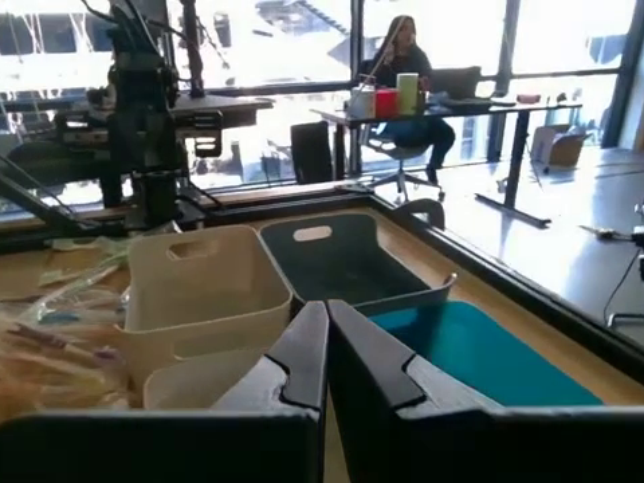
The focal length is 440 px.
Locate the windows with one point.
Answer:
[254,39]

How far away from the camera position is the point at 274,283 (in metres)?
0.399

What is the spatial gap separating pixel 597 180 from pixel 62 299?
421.8 cm

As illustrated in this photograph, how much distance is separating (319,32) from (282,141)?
0.922 meters

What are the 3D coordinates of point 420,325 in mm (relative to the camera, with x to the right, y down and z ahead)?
(79, 68, 360)

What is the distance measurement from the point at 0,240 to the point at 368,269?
557 millimetres

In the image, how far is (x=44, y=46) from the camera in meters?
2.957

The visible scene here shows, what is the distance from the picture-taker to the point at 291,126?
11.433 ft

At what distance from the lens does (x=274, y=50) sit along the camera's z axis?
3.461 m

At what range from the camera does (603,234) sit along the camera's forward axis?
272.3 centimetres

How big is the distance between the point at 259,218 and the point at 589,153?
4.944m

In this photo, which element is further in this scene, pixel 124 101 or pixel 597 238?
pixel 597 238

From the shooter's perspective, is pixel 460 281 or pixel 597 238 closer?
pixel 460 281

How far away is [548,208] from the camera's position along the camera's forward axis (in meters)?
3.165

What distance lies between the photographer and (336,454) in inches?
11.80

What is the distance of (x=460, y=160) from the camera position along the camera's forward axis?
4169 mm

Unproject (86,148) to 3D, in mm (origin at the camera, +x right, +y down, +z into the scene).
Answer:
(-273, -108, 482)

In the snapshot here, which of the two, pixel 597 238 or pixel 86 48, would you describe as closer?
pixel 597 238
